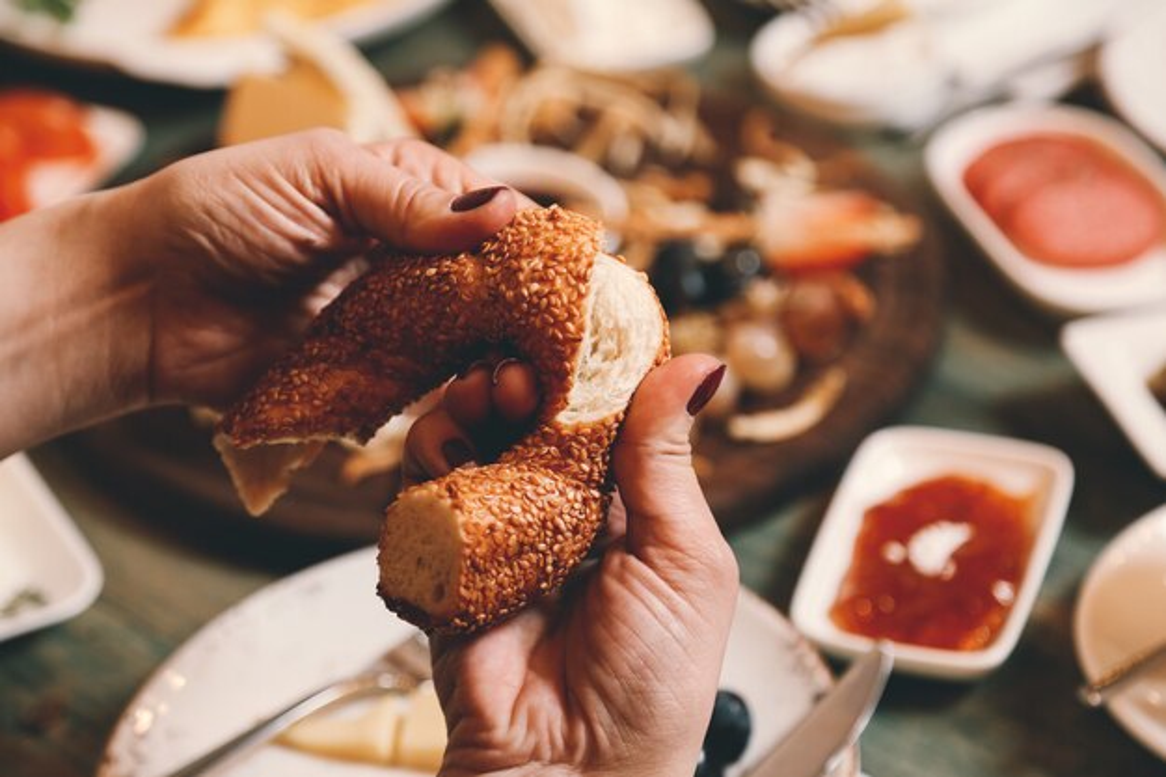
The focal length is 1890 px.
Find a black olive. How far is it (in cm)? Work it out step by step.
Pixel: (727, 729)
Edge pixels: (721, 766), (734, 694)
Apparent size = √((734 − 721)² + (766 − 694)²) = 73 px
Real size ≈ 2.2 cm
Distance from the camera = focal length × real size ÷ apparent size = 1890 × 2.2 ÷ 73 = 57.0 cm
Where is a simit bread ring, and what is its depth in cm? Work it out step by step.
Pixel: (425, 345)
Edge pixels: (254, 509), (623, 263)
Apparent size = √((623 − 254)² + (509 − 263)²) = 443 px
Real size ≈ 11.8 cm
Distance from the camera = focal length × real size ÷ apparent size = 1890 × 11.8 ÷ 443 = 50.3 cm
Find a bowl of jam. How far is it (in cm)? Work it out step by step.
Pixel: (934, 550)
Edge pixels: (818, 643), (1057, 449)
Apparent size = √((1057 − 818)² + (643 − 449)²) = 308 px
Real size ≈ 10.6 cm
Distance from the camera = focal length × real size ÷ apparent size = 1890 × 10.6 ÷ 308 = 65.0 cm
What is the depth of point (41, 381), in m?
0.590
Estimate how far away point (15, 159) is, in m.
0.883
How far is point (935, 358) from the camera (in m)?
0.765
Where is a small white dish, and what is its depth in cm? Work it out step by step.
Pixel: (911, 468)
Edge pixels: (799, 628), (1045, 446)
Apparent size = √((1045 − 799)² + (628 − 446)²) = 306 px
Real size ≈ 10.8 cm
Distance from the camera = focal length × real size ÷ apparent size = 1890 × 10.8 ÷ 306 = 66.7 cm
